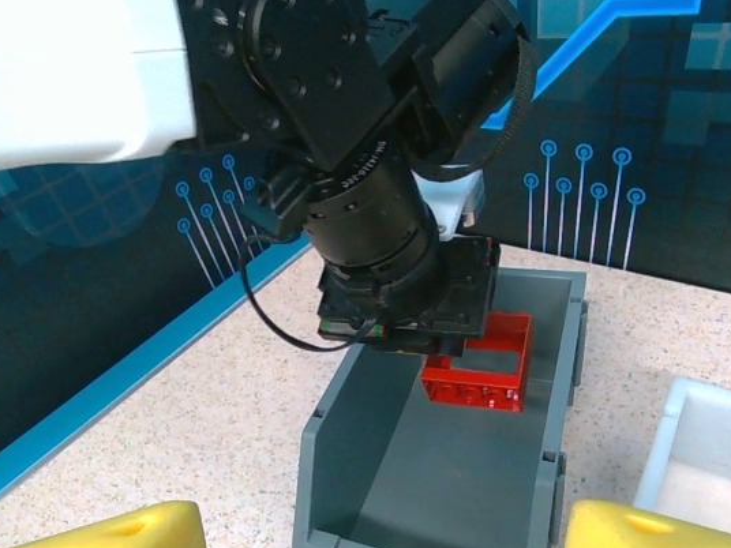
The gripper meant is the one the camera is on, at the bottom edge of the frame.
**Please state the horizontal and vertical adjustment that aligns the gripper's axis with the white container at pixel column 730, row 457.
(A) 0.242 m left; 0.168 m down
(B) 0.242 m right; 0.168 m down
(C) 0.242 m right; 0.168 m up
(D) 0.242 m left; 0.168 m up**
B

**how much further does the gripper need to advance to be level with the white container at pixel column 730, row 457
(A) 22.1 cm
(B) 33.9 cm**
A

